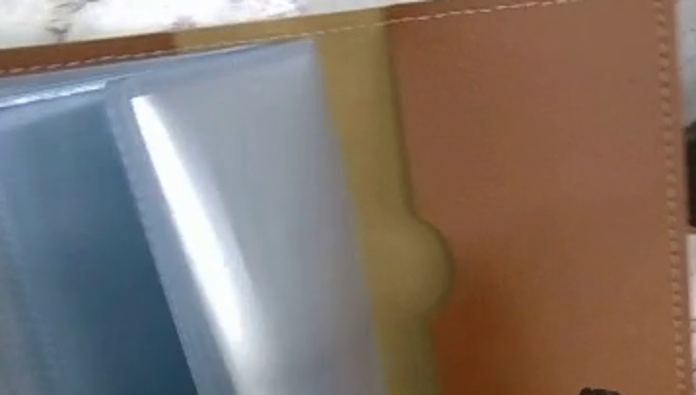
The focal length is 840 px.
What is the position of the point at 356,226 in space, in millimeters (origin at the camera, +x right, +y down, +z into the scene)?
(2, 6, 174)

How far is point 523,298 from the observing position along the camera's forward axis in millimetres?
176

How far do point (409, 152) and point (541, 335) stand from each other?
0.049 m

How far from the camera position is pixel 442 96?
17.0 centimetres

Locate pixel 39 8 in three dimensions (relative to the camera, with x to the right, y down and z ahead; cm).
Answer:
(-5.1, -3.1, 15.4)

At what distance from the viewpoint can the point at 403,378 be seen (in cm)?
18.1

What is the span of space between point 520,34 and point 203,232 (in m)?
0.084

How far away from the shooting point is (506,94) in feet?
0.556

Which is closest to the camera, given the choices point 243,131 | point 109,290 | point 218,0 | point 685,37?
point 243,131

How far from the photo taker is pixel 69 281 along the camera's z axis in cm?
14.6

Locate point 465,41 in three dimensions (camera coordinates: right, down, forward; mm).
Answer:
(24, -30, 168)

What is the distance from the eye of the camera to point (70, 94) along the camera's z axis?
0.484 ft

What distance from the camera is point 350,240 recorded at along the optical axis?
0.170 metres

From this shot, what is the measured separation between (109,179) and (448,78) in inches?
2.61

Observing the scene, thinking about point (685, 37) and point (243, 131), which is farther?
point (685, 37)

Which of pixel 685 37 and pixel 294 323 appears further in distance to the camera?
pixel 685 37

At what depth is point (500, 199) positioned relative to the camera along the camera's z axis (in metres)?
0.172

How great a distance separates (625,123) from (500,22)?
0.106 feet

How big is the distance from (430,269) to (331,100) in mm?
40

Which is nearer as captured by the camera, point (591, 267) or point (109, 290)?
point (109, 290)

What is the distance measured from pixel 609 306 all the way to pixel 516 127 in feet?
0.144

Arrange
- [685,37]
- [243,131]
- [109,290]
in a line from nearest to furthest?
[243,131], [109,290], [685,37]

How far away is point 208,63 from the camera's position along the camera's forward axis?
0.127 meters
